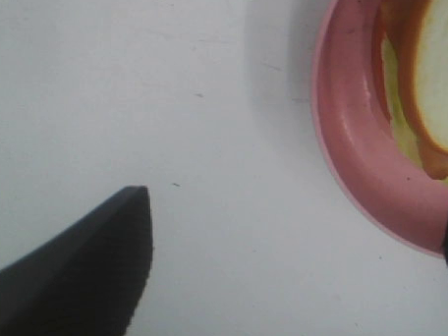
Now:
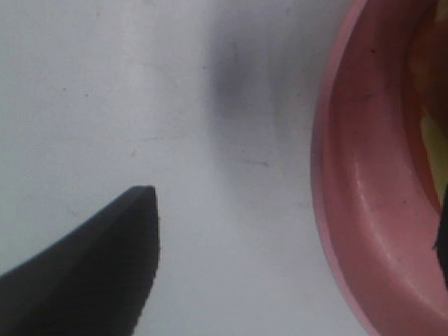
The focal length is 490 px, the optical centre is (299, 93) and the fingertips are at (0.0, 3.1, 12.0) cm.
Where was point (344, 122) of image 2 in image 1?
[334, 46]
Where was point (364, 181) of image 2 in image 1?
[342, 87]
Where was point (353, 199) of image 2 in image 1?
[334, 99]
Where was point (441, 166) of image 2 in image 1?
[389, 71]
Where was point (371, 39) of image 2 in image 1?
out of view
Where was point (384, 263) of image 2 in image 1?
[347, 143]
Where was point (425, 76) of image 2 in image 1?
[388, 13]
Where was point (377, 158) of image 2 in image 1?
[352, 72]
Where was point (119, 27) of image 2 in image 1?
out of view
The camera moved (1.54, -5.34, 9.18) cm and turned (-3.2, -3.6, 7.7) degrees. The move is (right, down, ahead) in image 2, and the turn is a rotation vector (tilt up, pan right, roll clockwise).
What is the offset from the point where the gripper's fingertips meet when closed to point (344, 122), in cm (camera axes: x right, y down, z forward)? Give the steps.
Same point in image 1: (334, 46)
Lens distortion: small
Without the rotation = (334, 46) rotated by (3.2, 3.6, -7.7) degrees = (357, 11)
Parallax in y = 11 - 122 = -111 px
Pixels from centre = 11 - 93 = -82 px
Depth = (focal length * move down - pixels from centre * move ahead) / parallax = (490 * (-5.34) - (-82) * 9.18) / (-111) = (-2616.6 - (-752.76)) / (-111) = -1863.84 / (-111) = 16.8 cm
Right of the camera = (x - centre x) * depth / focal length = (344 - 299) * 16.8 / 490 = 1.5 cm
Down from the camera = (y - centre y) * depth / focal length = (122 - 93) * 16.8 / 490 = 1.0 cm
Offset = (right, down, depth) - fingertips = (1.5, 1.0, 16.8) - (0.0, 3.1, 12.0) = (1.5, -2.1, 4.8) cm
Would closing now pinch that exact spot? no
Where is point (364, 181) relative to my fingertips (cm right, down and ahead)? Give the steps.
Same point in image 1: (342, 87)
Lens distortion: small
Without the rotation = (342, 87) rotated by (3.2, 3.6, -7.7) degrees = (370, 52)
Parallax in y = 52 - 181 = -129 px
Pixels from centre = 52 - 93 = -41 px
Depth = (focal length * move down - pixels from centre * move ahead) / parallax = (490 * (-5.34) - (-41) * 9.18) / (-129) = (-2616.6 - (-376.38)) / (-129) = -2240.22 / (-129) = 17.4 cm
Right of the camera = (x - centre x) * depth / focal length = (364 - 299) * 17.4 / 490 = 2.3 cm
Down from the camera = (y - centre y) * depth / focal length = (181 - 93) * 17.4 / 490 = 3.1 cm
Offset = (right, down, depth) - fingertips = (2.3, 3.1, 17.4) - (0.0, 3.1, 12.0) = (2.3, 0.0, 5.4) cm
Would closing now pinch that exact spot? no
